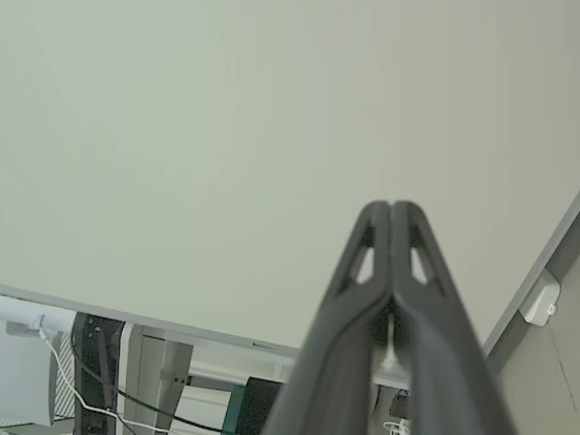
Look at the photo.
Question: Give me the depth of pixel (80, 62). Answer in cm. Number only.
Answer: 73.6

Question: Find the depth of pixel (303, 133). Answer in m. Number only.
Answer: 0.751

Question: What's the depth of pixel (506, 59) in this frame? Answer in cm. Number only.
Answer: 64.1

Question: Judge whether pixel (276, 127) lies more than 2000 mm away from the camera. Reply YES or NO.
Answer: NO

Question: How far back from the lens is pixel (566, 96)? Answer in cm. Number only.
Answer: 65.6

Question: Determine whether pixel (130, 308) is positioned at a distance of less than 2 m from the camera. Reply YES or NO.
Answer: YES

